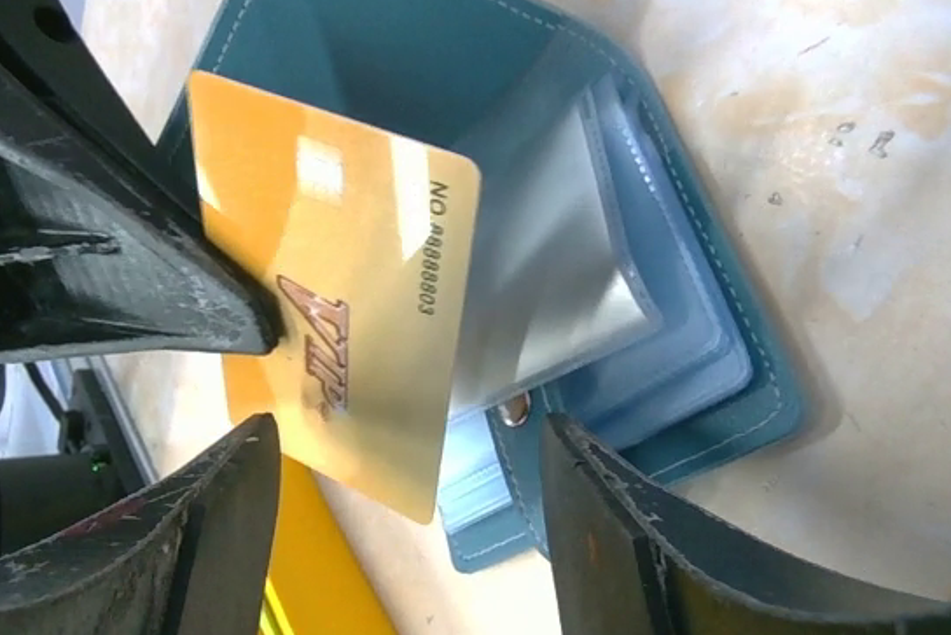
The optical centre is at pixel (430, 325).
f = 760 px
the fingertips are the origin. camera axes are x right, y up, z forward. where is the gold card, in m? (-0.011, 0.040, -0.027)
